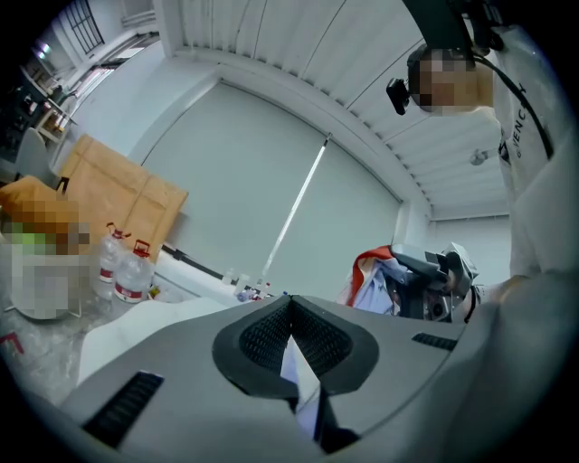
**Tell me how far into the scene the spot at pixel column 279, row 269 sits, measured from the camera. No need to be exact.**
59 inches

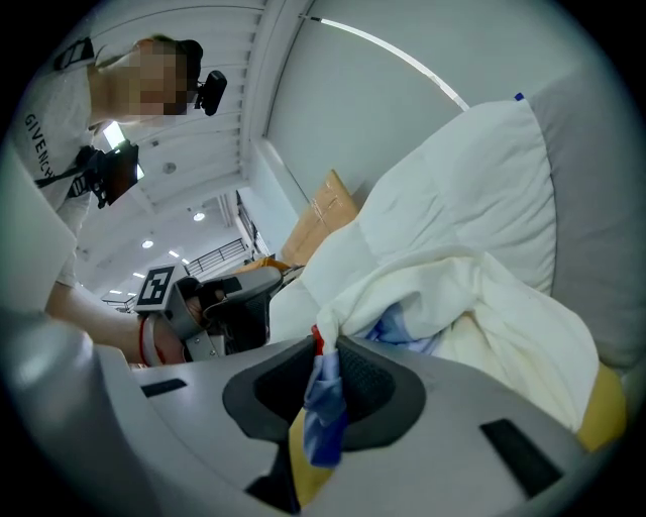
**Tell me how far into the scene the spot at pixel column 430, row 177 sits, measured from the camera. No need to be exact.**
10 inches

